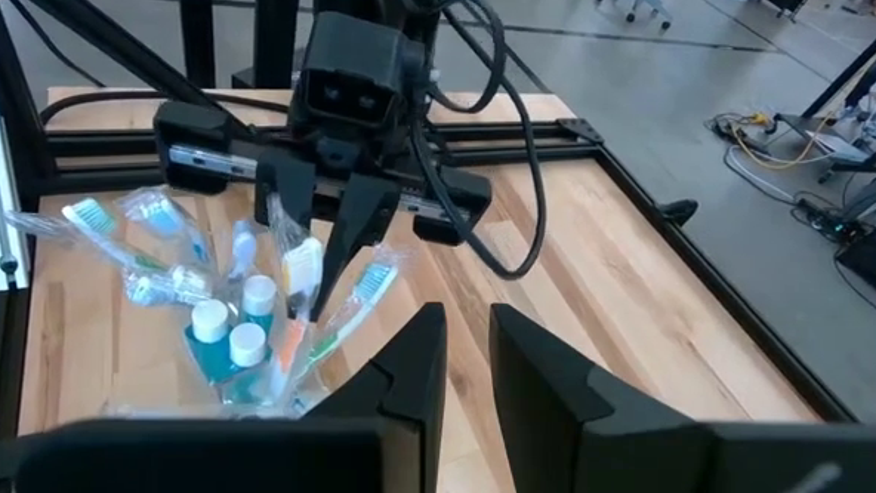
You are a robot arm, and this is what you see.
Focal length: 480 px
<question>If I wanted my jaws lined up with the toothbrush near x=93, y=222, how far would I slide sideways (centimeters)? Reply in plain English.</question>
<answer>The lateral move that lines the hand up with the toothbrush near x=93, y=222 is 18.9cm left.</answer>
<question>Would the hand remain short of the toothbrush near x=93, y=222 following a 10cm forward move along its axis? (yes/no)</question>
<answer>Yes.</answer>
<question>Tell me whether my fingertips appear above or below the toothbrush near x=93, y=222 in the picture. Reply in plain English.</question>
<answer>In the picture, the fingertips are below the toothbrush near x=93, y=222.</answer>
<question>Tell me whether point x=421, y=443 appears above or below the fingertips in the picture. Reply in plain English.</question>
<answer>Point x=421, y=443 appears below the fingertips in the picture.</answer>
